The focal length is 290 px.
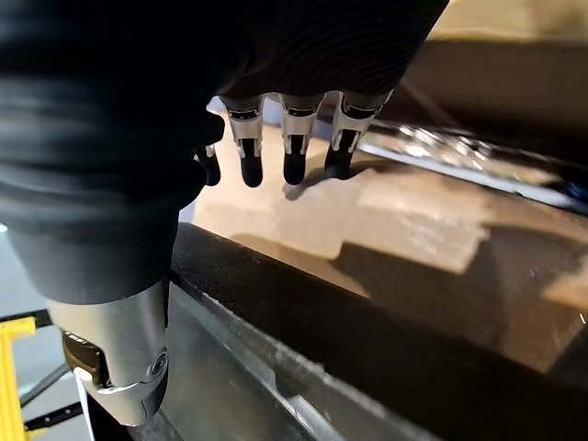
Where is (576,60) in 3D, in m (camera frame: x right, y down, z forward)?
(0.107, -0.063, 0.101)

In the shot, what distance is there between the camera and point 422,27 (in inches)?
2.53

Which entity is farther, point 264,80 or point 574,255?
point 574,255

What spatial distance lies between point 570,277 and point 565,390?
0.071m

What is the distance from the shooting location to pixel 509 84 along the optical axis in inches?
4.90

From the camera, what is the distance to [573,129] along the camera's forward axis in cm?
12.7

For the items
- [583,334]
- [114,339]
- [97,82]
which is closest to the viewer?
[97,82]

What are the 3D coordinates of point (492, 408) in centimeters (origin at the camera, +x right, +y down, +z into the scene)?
(4.5, 3.7, 6.2)

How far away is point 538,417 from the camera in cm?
6.0

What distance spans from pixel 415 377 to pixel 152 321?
6.7 centimetres

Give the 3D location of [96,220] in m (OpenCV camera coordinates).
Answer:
(-0.034, -0.003, 0.054)

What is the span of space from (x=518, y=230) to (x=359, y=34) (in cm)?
12.0

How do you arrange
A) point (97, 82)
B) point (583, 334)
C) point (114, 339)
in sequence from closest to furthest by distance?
point (97, 82) < point (114, 339) < point (583, 334)

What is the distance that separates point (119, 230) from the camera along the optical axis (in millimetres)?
58

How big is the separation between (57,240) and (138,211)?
0.61 inches

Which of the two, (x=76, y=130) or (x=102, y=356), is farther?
(x=102, y=356)

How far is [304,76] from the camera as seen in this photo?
0.246 ft

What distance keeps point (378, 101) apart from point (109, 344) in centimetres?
10.7

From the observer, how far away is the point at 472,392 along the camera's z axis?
65mm

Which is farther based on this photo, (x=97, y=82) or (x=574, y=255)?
(x=574, y=255)

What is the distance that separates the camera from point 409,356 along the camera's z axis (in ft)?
0.240

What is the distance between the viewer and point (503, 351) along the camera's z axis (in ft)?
0.402

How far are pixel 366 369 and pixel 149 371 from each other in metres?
0.061
